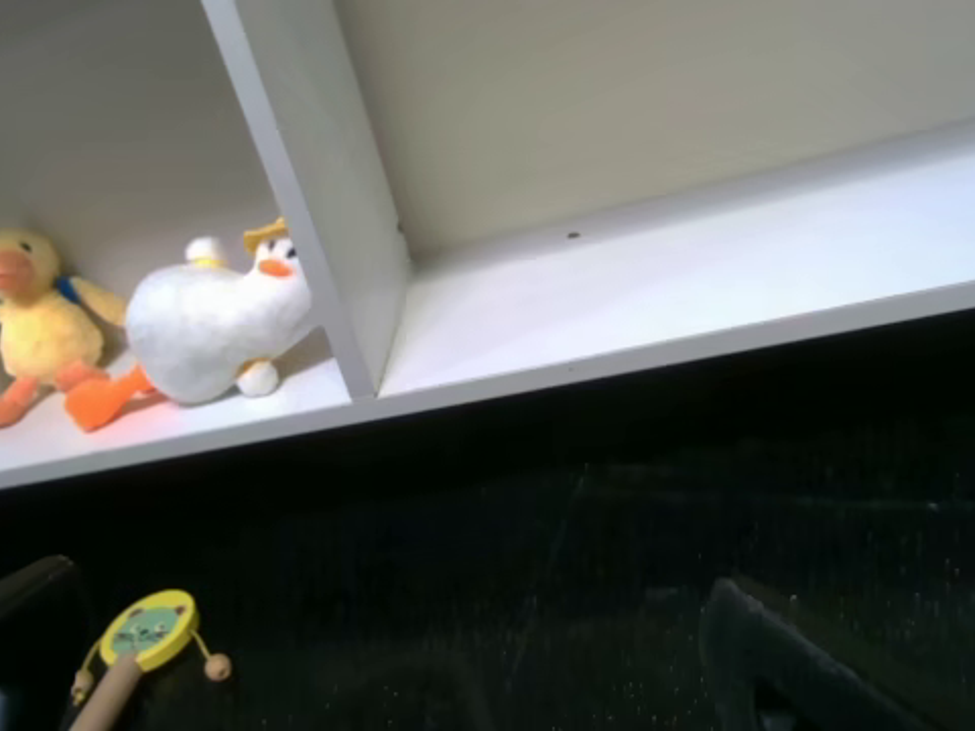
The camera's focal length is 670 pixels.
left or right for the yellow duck left
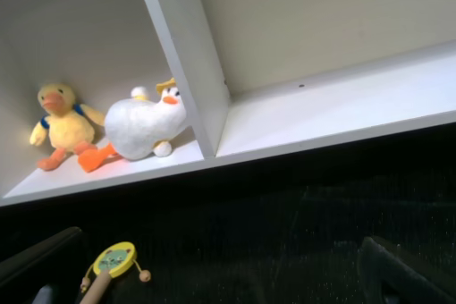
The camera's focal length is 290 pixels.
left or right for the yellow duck left
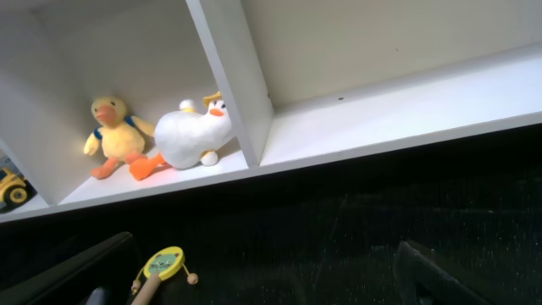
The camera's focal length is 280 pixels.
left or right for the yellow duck left
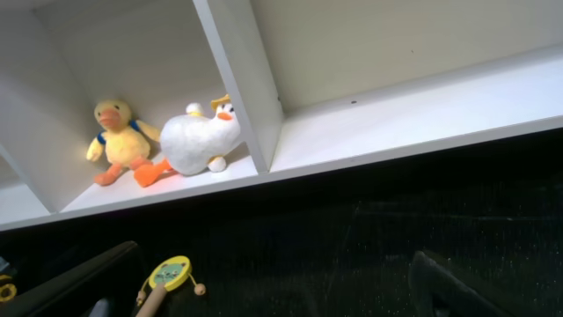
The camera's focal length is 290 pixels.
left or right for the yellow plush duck left
